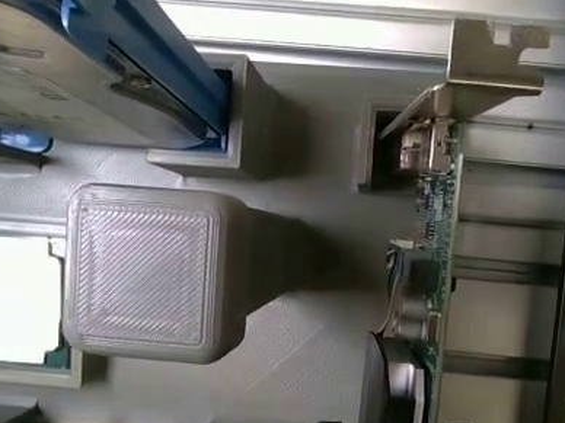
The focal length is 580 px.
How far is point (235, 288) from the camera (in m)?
0.10
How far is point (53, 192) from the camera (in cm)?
23.9
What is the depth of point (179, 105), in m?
0.16
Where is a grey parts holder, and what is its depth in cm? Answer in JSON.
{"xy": [163, 265], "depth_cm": 9.4}
